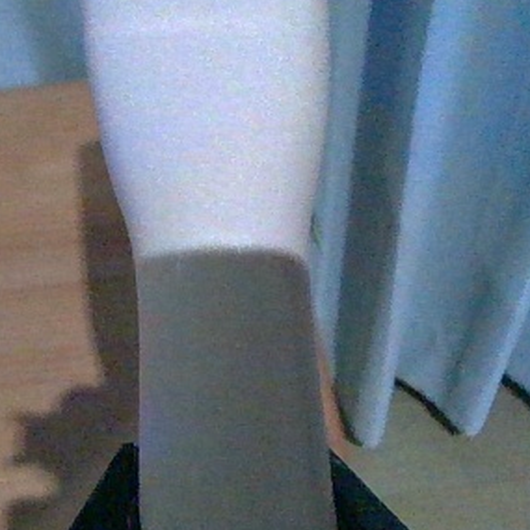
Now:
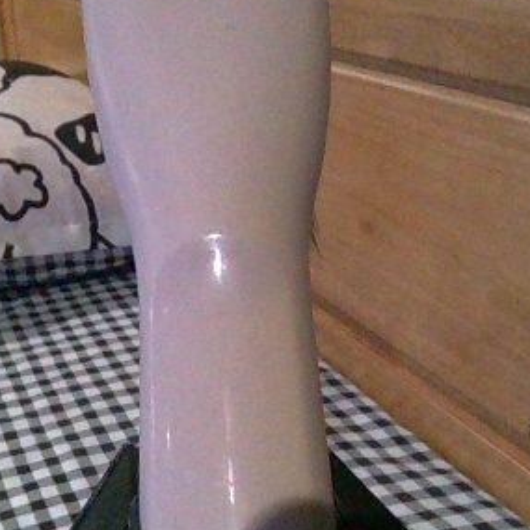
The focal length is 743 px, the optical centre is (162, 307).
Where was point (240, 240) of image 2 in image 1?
moved
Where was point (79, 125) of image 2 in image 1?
out of view
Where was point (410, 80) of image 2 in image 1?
out of view
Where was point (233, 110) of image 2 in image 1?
moved
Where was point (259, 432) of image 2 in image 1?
moved
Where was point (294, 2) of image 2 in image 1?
moved
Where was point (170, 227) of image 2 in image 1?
moved
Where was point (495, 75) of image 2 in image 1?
out of view
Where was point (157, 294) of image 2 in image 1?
moved
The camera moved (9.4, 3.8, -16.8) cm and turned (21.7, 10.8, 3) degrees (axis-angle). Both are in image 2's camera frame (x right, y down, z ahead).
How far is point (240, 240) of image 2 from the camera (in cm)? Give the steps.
Match in image 1: it moved, so can't triangulate
Depth: about 9.2 cm
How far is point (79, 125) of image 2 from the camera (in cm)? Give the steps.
Match in image 1: out of view, so can't triangulate
Depth: about 73.2 cm
